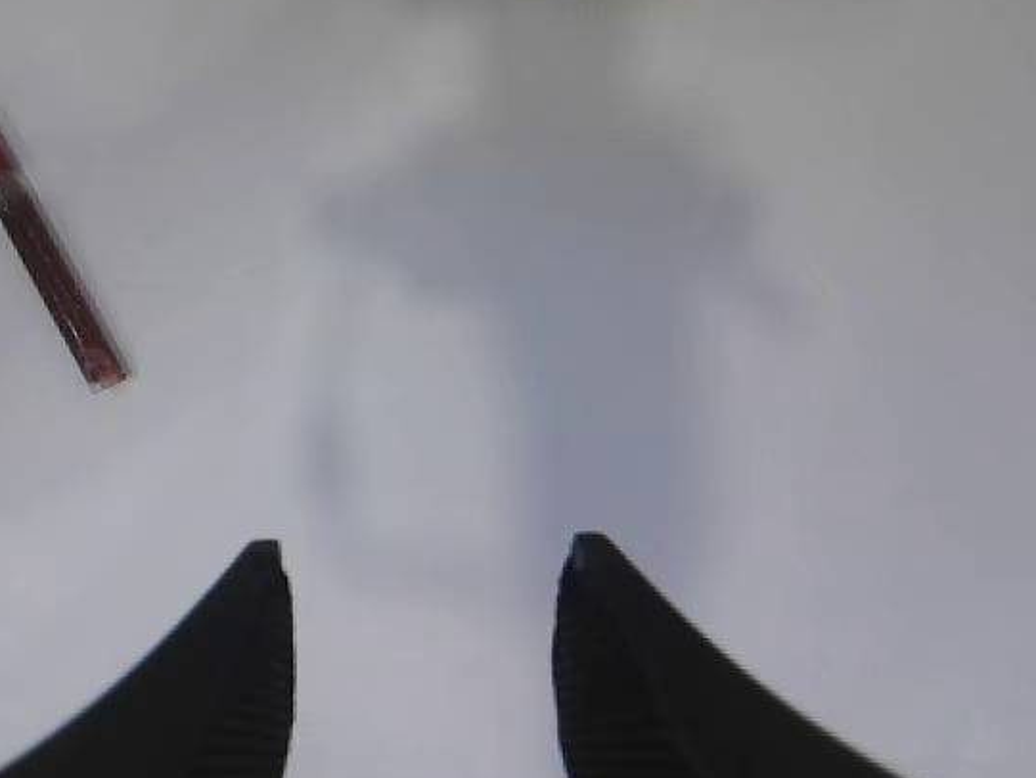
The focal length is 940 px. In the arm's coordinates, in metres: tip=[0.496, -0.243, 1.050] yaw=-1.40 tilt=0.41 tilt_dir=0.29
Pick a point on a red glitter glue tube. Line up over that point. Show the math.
Red glitter glue tube: at (64, 296)
Going straight down, the gripper lands at: (439, 416)
Offset right in the picture ≈ -0.150 m
Offset up in the picture ≈ 0.050 m
Picture right, in the arm's axes = (cos(yaw), sin(yaw)) = (cos(-1.40), sin(-1.40)) = (0.170, -0.985)
Picture up, in the arm's axes = (-sin(yaw), cos(yaw)) = (0.985, 0.170)
Move = offset right × picture right + offset up × picture up = -0.150 × (0.170, -0.985) + 0.050 × (0.985, 0.170) = (0.024, 0.156) m
Target = tip + move = (0.496, -0.243) + (0.024, 0.156) = (0.520, -0.087) m
Length of the move = √(0.024² + 0.156²) = 0.158 m
Lined up before moving (within 0.02 m)? 0.158 ≥ 0.02, so no
